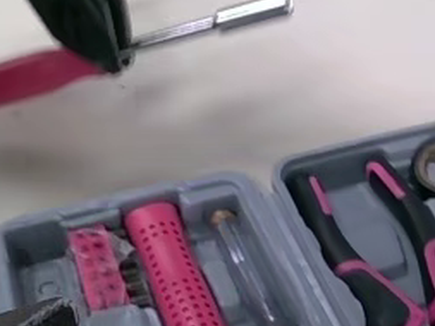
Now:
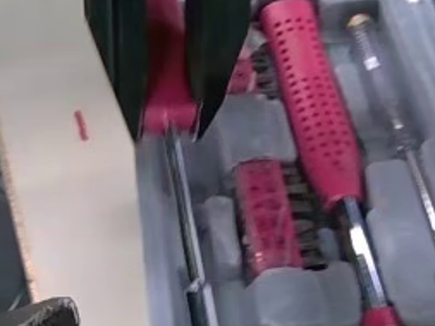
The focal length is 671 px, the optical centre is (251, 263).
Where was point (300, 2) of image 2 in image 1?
[161, 206]
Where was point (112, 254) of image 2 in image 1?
out of view
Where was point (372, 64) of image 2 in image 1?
[238, 257]
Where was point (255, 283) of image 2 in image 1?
out of view
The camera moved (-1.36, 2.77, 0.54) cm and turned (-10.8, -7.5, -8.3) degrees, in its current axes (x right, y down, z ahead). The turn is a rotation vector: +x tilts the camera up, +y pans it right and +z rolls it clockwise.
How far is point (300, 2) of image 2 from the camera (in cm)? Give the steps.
Same point in image 1: (161, 206)
Lens distortion: small
With the camera's turn undone = (161, 206) rotated by (10.8, 7.5, 8.3) degrees = (266, 70)
Parallax in y = 70 - 2 = 68 px
Pixels from centre = 70 - 263 = -193 px
Depth = (focal length * move down - pixels from centre * move ahead) / parallax = (671 * 2.77 - (-193) * 0.54) / 68 = (1858.67 - (-104.22)) / 68 = 1962.89 / 68 = 28.9 cm
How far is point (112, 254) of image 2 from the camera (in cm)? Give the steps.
Same point in image 1: out of view, so can't triangulate
Depth ≈ 24.6 cm
